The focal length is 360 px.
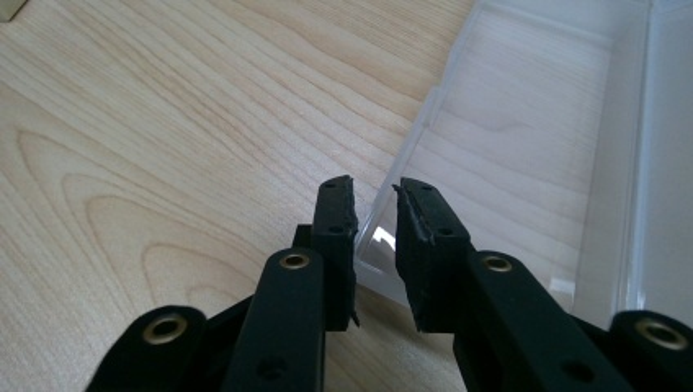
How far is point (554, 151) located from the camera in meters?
0.143

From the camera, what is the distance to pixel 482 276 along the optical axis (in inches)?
2.58

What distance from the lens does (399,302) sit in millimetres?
106

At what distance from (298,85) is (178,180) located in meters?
0.063

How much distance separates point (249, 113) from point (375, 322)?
0.310ft

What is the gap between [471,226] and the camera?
125 mm

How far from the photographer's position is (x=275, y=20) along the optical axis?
17.5 cm

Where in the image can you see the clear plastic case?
[564, 154]

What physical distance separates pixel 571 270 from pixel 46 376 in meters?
0.161

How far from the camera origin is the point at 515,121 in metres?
0.149

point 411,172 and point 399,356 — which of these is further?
point 411,172

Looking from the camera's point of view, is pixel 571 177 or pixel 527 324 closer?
pixel 527 324

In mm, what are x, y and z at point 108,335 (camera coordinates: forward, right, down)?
(102, -69, 41)

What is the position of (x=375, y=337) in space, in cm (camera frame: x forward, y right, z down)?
(10.5, 0.9, 4.2)

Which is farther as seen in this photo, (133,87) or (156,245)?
(133,87)

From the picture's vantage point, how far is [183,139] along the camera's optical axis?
137 millimetres

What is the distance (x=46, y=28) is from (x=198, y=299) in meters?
0.157

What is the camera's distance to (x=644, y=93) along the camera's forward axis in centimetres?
15.5
